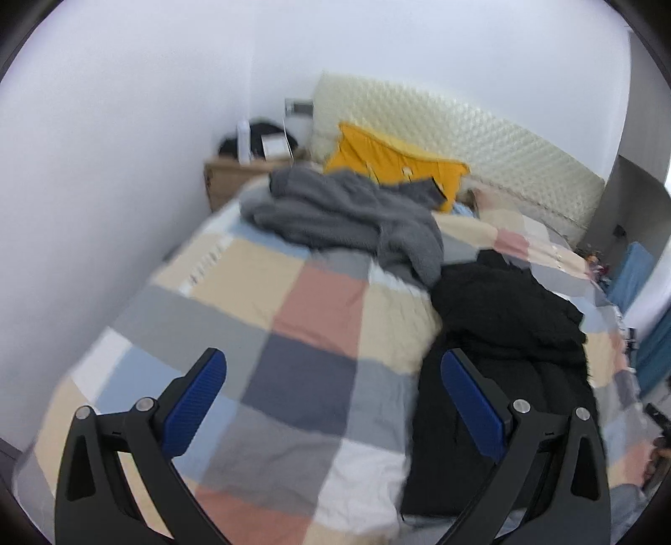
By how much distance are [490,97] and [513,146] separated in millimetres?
275

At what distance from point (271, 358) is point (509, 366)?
46.3 centimetres

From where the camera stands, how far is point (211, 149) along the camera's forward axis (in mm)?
1106

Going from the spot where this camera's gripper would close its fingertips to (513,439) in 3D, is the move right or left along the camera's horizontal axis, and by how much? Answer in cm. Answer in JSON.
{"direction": "right", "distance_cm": 5.2}

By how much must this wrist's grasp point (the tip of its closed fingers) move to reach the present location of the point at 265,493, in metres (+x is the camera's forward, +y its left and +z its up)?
(0.124, 0.092, -0.268)

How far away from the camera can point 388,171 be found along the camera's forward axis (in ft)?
3.413

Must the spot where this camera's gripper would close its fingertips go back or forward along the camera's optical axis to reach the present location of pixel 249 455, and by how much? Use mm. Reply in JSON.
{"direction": "forward", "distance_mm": 164}

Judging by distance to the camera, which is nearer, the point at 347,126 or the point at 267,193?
the point at 267,193

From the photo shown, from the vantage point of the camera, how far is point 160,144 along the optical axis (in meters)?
0.795

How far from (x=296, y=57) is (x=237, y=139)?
0.589 meters

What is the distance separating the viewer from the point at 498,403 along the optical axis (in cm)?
6.5

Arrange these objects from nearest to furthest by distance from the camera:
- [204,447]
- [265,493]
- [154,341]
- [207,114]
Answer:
[265,493], [204,447], [154,341], [207,114]

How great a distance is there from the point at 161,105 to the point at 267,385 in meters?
1.094

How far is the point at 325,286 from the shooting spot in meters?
0.590

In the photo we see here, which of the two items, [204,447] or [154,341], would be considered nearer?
[204,447]

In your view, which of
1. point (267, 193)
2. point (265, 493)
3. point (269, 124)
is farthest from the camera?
point (269, 124)

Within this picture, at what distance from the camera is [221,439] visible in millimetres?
304

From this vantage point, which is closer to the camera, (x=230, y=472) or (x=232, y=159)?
(x=230, y=472)

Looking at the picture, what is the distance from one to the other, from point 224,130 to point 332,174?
76.8 centimetres

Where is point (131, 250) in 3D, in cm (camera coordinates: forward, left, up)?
(82.6, 82.7, 10.7)

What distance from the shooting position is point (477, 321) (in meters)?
0.435

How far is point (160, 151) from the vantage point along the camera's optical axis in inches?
31.93

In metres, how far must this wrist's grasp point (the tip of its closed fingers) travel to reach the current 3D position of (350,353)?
0.342

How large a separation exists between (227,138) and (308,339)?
1.178 m

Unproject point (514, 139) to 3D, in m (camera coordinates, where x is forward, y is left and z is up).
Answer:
(0.900, -0.902, 0.674)

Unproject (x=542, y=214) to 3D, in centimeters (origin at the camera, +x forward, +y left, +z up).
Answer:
(102.4, -114.8, 33.9)

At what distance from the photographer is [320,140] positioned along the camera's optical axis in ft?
3.883
